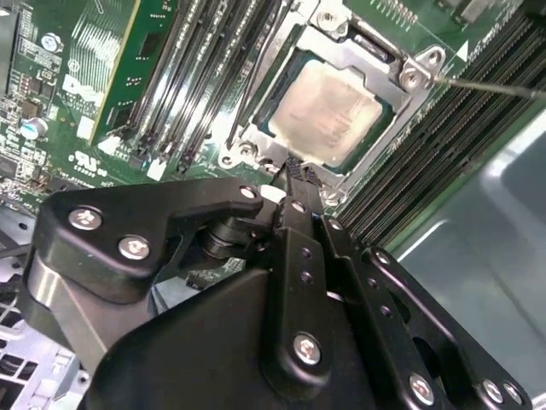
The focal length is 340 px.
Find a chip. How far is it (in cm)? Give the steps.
Location: (327, 111)
Edge pixels: (297, 155), (354, 74)
Span in the image = sqrt((354 - 297)**2 + (155 - 74)**2) = 99 px
Actual span ~ 4.6 cm
Depth = focal length * actual span / span in the image = 340 * 4.6 / 99 = 15.8 cm
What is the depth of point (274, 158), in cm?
17.3
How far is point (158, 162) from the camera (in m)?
0.164
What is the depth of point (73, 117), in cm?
16.7
